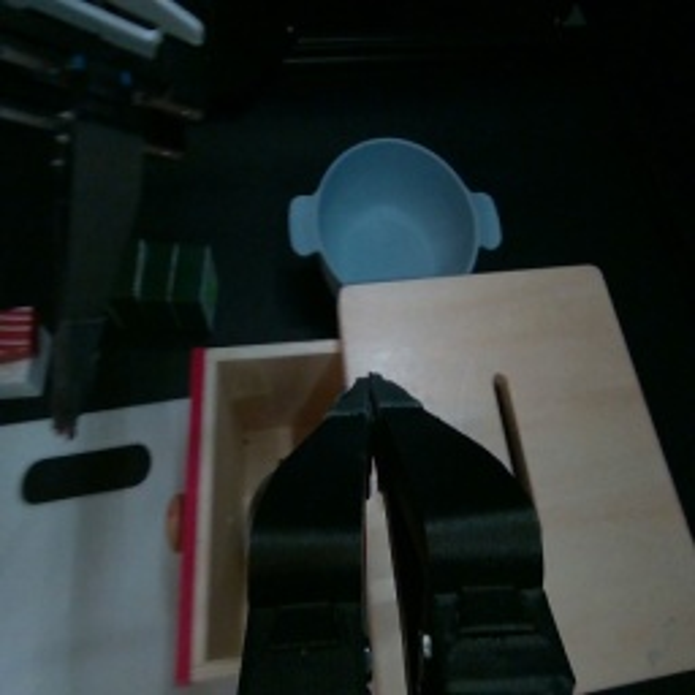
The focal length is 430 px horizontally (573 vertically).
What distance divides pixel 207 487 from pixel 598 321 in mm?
202

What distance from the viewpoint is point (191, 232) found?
343mm

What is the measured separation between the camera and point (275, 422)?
0.878 ft

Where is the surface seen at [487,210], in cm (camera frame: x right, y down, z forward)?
(10.2, -7.4, 30.4)

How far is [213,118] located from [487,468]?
0.39 meters

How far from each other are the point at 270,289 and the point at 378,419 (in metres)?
0.23

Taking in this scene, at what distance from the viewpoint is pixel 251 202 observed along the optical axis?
0.36 metres

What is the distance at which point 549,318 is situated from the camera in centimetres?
21.4

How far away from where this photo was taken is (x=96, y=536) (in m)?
0.25

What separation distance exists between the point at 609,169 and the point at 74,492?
50.8cm

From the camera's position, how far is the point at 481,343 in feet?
0.67

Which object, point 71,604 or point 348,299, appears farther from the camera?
point 71,604

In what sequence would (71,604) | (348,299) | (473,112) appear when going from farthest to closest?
(473,112) > (71,604) > (348,299)

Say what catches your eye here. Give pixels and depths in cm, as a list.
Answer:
- blue-grey bowl (403,213): 35.4 cm
- pale wooden box (533,408): 19.4 cm

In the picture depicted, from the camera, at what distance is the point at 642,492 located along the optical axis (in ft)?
0.62

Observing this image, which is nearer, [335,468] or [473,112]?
[335,468]

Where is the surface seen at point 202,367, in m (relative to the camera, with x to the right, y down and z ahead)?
(-0.068, 0.007, 0.203)

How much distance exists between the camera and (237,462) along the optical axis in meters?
0.25
